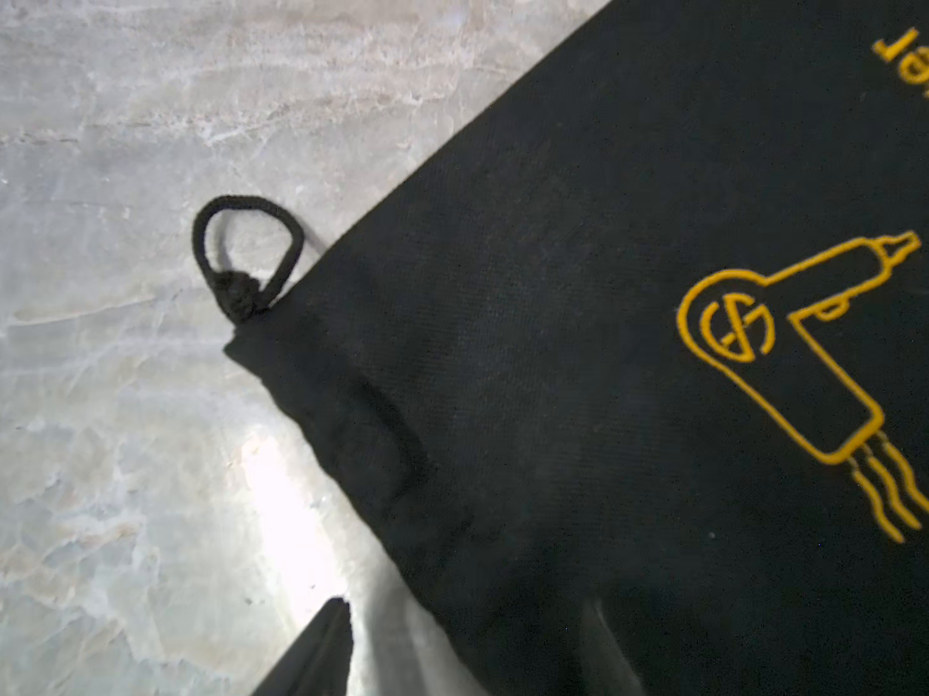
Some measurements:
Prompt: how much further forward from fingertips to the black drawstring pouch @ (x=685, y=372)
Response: 3.4 centimetres

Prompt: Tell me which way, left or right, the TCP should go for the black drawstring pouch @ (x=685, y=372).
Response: right

